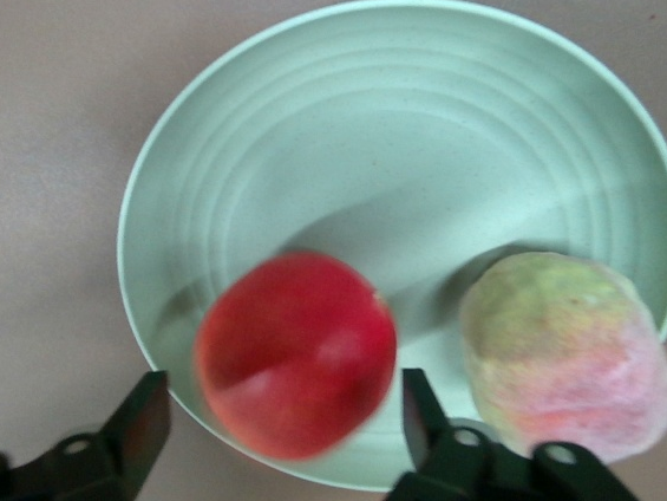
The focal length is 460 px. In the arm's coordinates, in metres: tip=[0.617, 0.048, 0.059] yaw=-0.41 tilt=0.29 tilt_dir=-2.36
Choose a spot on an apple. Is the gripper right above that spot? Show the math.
Apple: at (295, 352)
Going straight down, the gripper lands at: (285, 385)
Error right in the image ≈ 0.003 m
Error up in the image ≈ 0.015 m
Image right, in the arm's axes = (cos(yaw), sin(yaw)) = (cos(-0.41), sin(-0.41)) = (0.917, -0.399)
Image up, in the arm's axes = (-sin(yaw), cos(yaw)) = (0.399, 0.917)
Move = error right * image right + error up * image up = 0.003 * (0.917, -0.399) + 0.015 * (0.399, 0.917) = (0.009, 0.013) m
New position = tip + move = (0.617, 0.048) + (0.009, 0.013) = (0.626, 0.061) m
Length of the move = sqrt(0.009^2 + 0.013^2) = 0.016 m
Lined up (within 0.02 m)? 0.016 < 0.02, so yes
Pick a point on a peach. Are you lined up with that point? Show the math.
Peach: at (561, 352)
Going straight down, the gripper lands at: (285, 385)
Error right in the image ≈ 0.093 m
Error up in the image ≈ 0.020 m
Image right, in the arm's axes = (cos(yaw), sin(yaw)) = (cos(-0.41), sin(-0.41)) = (0.917, -0.399)
Image up, in the arm's axes = (-sin(yaw), cos(yaw)) = (0.399, 0.917)
Move = error right * image right + error up * image up = 0.093 * (0.917, -0.399) + 0.020 * (0.399, 0.917) = (0.093, -0.019) m
New position = tip + move = (0.617, 0.048) + (0.093, -0.019) = (0.710, 0.029) m
Length of the move = sqrt(0.093^2 + (-0.019)^2) = 0.095 m
Lined up (within 0.02 m)? 0.095 >= 0.02, so no
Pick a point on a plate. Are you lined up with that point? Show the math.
Plate: at (407, 135)
Going straight down, the gripper lands at: (285, 385)
Error right in the image ≈ 0.043 m
Error up in the image ≈ 0.079 m
Image right, in the arm's axes = (cos(yaw), sin(yaw)) = (cos(-0.41), sin(-0.41)) = (0.917, -0.399)
Image up, in the arm's axes = (-sin(yaw), cos(yaw)) = (0.399, 0.917)
Move = error right * image right + error up * image up = 0.043 * (0.917, -0.399) + 0.079 * (0.399, 0.917) = (0.071, 0.055) m
New position = tip + move = (0.617, 0.048) + (0.071, 0.055) = (0.688, 0.103) m
Length of the move = sqrt(0.071^2 + 0.055^2) = 0.090 m
Lined up (within 0.02 m)? 0.090 >= 0.02, so no
